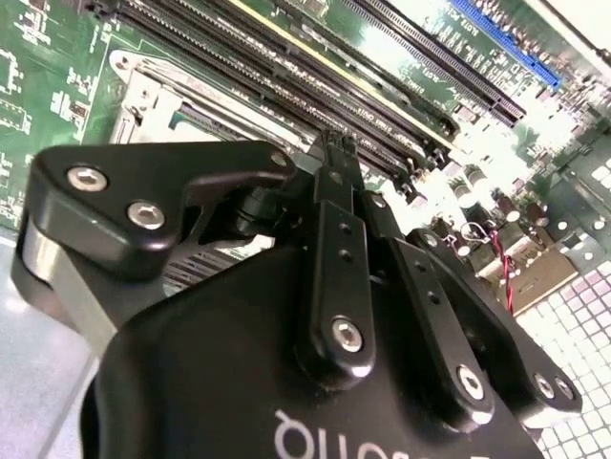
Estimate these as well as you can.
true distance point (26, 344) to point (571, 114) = 264mm
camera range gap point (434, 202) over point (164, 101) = 38mm
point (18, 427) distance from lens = 151mm
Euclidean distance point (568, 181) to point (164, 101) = 183mm
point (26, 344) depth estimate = 172mm
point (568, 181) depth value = 174mm
